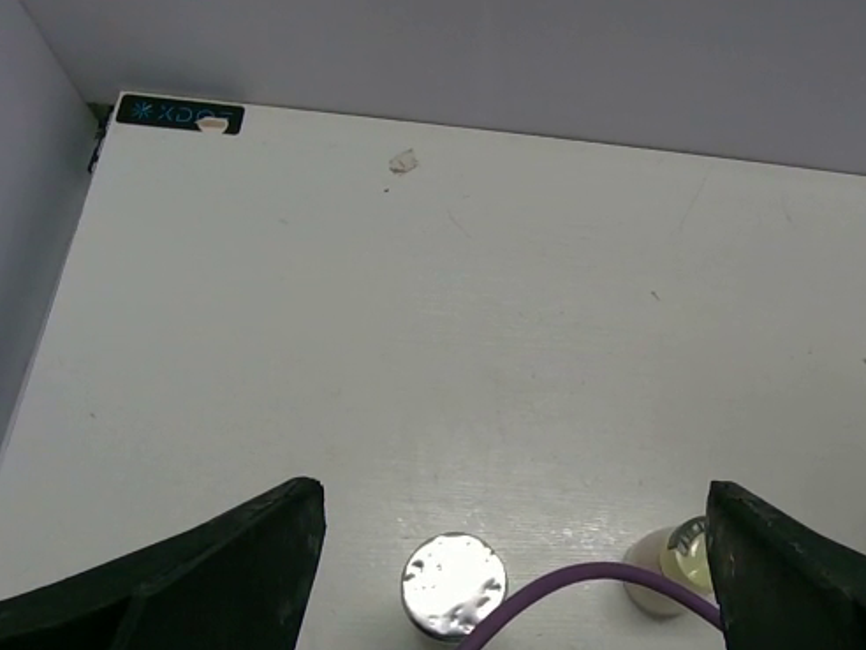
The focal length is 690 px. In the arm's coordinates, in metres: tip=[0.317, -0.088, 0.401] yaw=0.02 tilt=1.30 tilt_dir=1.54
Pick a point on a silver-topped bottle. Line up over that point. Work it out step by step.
Silver-topped bottle: pixel (453, 583)
Where the gripper would land: (454, 626)
Error right in the picture ≈ -0.002 m
Error up in the picture ≈ 0.023 m
Picture right, in the arm's axes = (cos(yaw), sin(yaw)) = (cos(0.02), sin(0.02)) = (1.000, 0.020)
Picture up, in the arm's axes = (-sin(yaw), cos(yaw)) = (-0.020, 1.000)
Move = error right × picture right + error up × picture up = -0.002 × (1.000, 0.020) + 0.023 × (-0.020, 1.000) = (-0.002, 0.023) m
Target = tip + move = (0.317, -0.088) + (-0.002, 0.023) = (0.315, -0.065) m
Length of the move = √((-0.002)² + 0.023²) = 0.023 m
Lined up before moving (within 0.02 m)? 0.023 ≥ 0.02, so no
